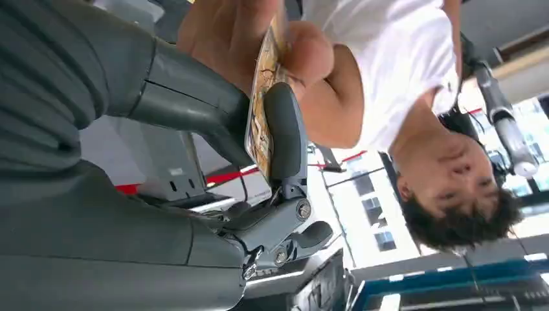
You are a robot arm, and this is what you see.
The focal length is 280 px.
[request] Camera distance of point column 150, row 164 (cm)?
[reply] Roughly 116.2 cm
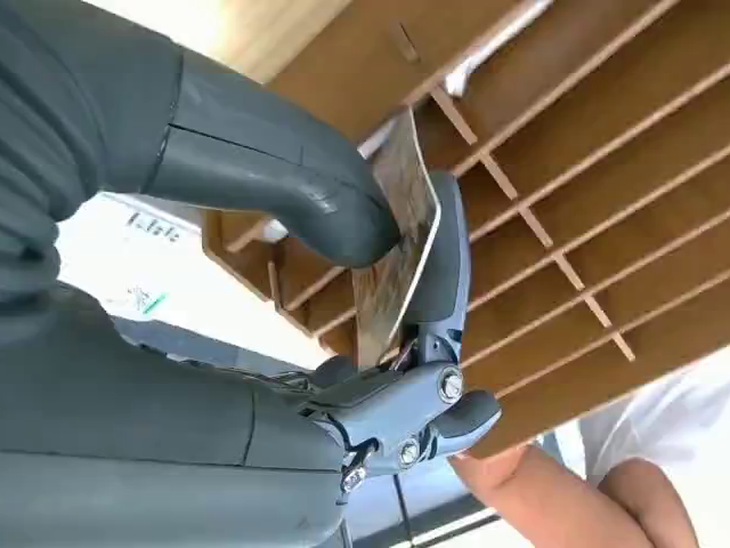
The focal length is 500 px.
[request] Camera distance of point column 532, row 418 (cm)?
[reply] Roughly 23.8 cm
